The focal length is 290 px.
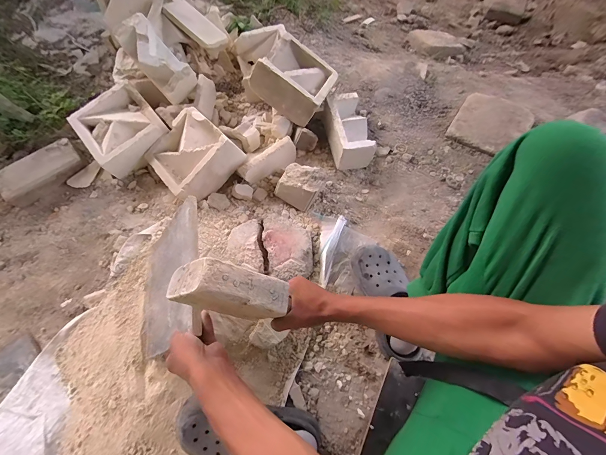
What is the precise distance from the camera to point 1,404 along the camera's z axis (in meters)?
0.601

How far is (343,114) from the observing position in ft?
2.982

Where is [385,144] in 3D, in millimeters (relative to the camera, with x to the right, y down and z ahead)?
(252, -254, 895)

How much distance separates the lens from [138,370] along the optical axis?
588mm

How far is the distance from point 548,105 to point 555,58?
521 mm

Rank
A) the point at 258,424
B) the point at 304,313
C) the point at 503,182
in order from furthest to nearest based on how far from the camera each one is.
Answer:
the point at 304,313, the point at 503,182, the point at 258,424

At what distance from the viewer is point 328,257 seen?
2.400 feet

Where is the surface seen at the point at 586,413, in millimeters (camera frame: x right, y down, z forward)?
(224, 147, 231)

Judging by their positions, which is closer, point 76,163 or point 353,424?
point 353,424

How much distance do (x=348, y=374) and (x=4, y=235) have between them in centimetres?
94.4

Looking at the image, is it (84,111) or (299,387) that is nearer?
(299,387)

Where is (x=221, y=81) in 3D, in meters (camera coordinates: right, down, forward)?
(-0.280, -0.504, 1.007)

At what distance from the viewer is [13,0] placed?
1.136 meters

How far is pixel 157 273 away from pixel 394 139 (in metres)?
0.752

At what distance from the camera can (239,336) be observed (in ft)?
2.052

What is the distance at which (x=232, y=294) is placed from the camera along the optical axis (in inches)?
14.64

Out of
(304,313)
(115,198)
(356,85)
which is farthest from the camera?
(356,85)

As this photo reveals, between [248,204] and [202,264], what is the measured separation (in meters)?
0.451

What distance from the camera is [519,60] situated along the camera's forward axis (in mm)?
1342

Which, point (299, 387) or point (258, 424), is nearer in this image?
point (258, 424)

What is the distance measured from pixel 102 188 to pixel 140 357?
499 mm

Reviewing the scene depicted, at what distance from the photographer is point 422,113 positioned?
96.1 centimetres

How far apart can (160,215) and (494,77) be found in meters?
1.250
